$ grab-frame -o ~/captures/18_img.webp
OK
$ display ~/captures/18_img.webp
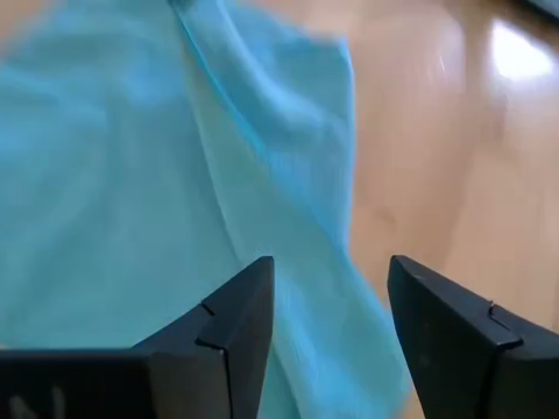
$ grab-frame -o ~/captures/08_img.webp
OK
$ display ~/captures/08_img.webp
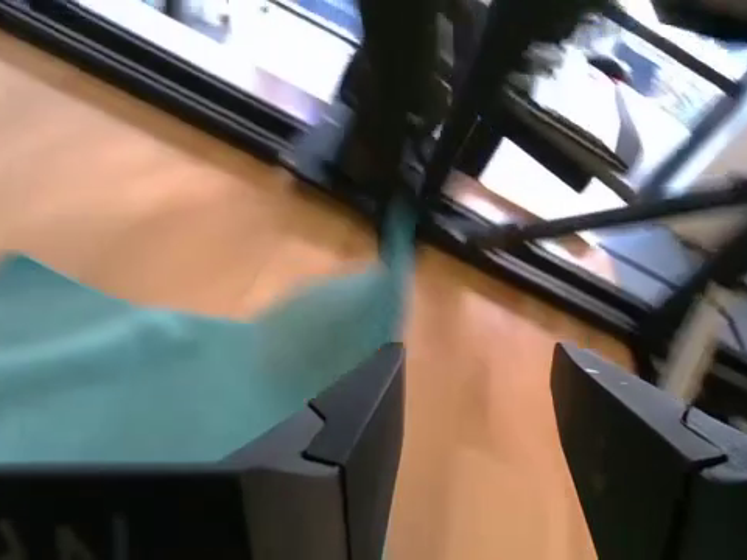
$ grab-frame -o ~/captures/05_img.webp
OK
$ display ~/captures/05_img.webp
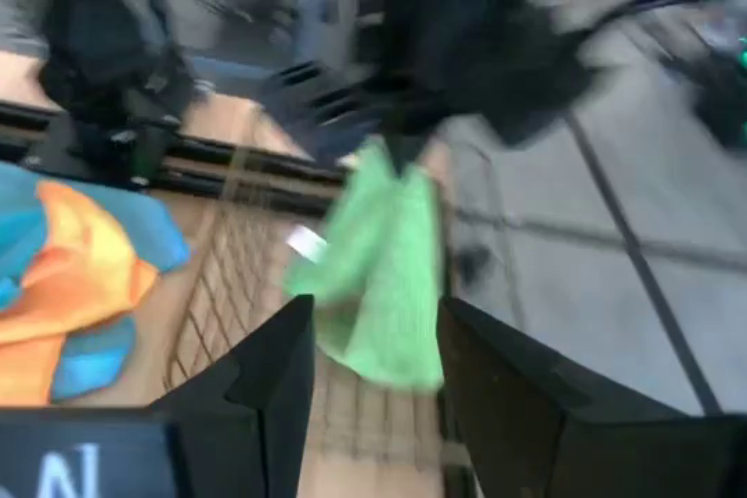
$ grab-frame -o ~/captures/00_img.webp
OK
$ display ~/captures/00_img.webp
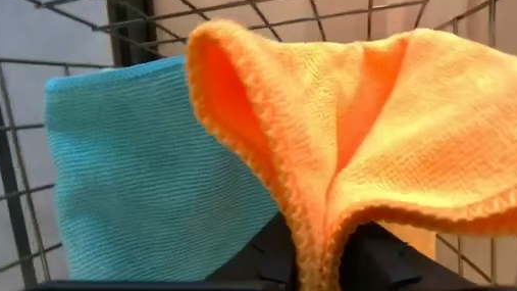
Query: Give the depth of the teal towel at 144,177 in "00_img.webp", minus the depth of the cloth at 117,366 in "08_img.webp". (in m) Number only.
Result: -0.148
